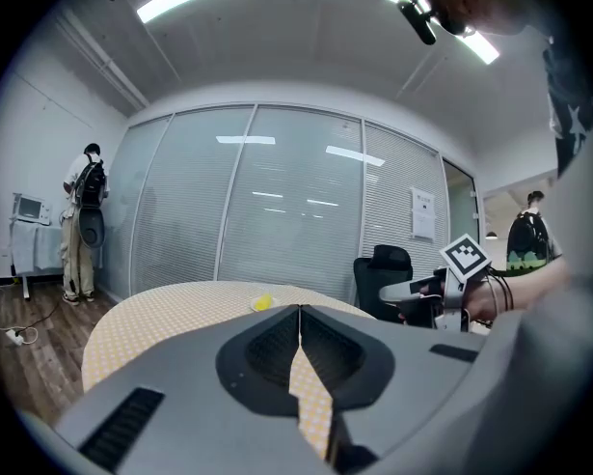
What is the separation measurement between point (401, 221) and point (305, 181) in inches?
36.29

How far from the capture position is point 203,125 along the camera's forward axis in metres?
1.115

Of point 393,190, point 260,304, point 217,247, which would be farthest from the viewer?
point 393,190

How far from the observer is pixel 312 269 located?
108.0cm

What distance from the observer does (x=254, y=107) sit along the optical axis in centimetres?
113.9

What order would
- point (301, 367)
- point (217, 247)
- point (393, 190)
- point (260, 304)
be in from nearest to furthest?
point (301, 367) < point (260, 304) < point (217, 247) < point (393, 190)

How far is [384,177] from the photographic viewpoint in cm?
115.6

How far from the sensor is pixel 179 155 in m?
1.083

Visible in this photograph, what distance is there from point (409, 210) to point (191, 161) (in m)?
2.083

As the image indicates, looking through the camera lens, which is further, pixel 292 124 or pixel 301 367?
pixel 292 124

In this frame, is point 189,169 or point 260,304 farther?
point 189,169

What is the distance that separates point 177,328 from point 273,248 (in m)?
0.810

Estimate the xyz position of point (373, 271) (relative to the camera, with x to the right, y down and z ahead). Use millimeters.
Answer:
(537, 240, 936)

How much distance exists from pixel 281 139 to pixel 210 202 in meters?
0.816

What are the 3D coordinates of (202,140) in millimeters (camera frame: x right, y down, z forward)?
(-918, -944, 1104)

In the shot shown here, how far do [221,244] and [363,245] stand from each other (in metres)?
1.123

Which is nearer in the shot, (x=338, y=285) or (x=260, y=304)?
(x=260, y=304)

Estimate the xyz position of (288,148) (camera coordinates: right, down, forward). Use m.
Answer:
(-0.065, -0.771, 1.134)

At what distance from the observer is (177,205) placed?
1.055 meters

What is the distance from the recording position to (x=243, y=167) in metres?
1.105

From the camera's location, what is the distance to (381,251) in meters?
0.932

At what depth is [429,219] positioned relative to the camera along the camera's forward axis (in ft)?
3.765

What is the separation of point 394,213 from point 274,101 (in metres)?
1.596
